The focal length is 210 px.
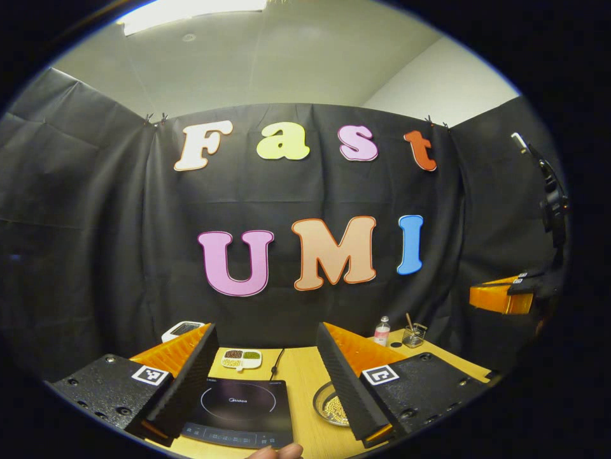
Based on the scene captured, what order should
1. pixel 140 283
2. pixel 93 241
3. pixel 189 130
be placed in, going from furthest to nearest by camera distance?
pixel 189 130
pixel 140 283
pixel 93 241

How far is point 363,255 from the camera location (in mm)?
807

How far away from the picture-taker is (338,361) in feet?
0.298

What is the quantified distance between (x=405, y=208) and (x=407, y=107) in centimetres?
79.9

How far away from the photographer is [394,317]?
2.753ft

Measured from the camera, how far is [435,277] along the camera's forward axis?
87.9cm

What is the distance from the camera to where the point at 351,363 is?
3.39 inches

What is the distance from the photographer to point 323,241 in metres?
0.779

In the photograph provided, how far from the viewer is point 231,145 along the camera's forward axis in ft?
2.643

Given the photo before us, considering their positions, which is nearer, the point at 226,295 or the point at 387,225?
the point at 226,295

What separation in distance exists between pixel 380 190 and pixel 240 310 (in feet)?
2.692

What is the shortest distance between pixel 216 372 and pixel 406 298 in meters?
0.889

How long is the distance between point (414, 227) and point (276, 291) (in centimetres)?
69.3

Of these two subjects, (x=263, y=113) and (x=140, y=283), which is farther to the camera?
(x=263, y=113)

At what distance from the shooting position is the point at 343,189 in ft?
2.695

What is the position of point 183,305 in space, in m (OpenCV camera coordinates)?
(-0.501, 0.368, 0.692)

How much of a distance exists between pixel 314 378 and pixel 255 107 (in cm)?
136.5

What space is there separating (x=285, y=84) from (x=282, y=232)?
4.248 ft

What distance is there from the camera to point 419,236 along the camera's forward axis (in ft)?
2.842

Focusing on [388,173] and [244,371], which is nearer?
[244,371]

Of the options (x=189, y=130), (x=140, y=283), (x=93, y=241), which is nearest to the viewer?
(x=93, y=241)

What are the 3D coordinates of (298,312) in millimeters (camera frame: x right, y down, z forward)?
(-16, 380, 762)

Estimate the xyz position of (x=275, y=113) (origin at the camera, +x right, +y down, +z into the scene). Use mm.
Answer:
(-118, -659, 856)
